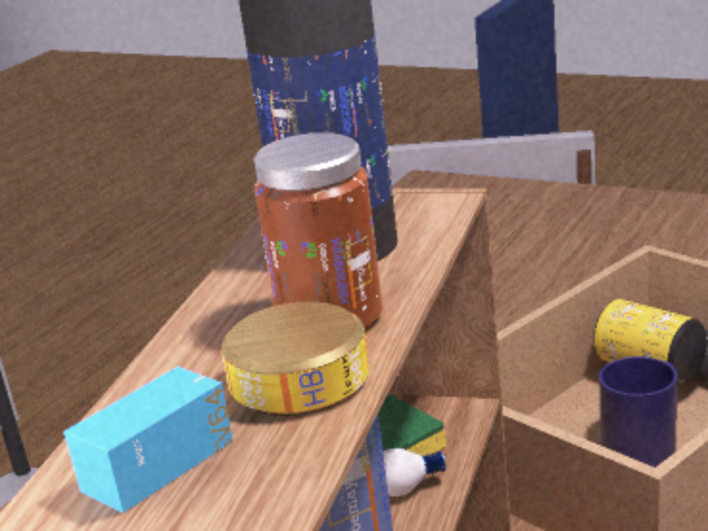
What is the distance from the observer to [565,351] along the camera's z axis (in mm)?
1431

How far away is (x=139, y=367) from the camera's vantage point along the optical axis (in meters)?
0.796

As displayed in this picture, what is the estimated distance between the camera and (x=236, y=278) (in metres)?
0.901

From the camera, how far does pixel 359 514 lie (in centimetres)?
80.6

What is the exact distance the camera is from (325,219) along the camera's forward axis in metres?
0.758

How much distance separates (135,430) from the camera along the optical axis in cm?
64.7

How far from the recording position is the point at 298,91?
0.839m

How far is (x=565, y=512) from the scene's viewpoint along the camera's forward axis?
3.888 ft
